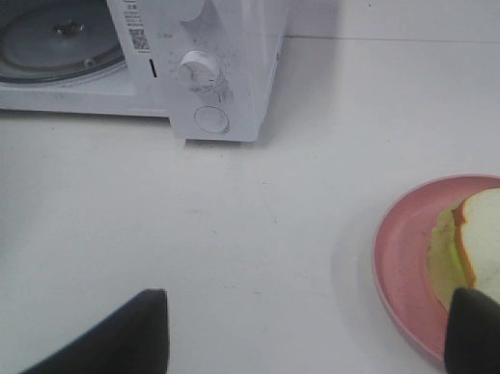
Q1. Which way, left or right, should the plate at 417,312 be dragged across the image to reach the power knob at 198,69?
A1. left

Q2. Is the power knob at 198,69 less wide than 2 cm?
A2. no

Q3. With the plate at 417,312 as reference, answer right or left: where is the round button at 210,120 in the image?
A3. left

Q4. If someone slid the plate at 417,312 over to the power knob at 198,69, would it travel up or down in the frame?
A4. up

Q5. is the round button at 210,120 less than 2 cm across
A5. no

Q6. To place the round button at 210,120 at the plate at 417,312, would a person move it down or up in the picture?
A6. down

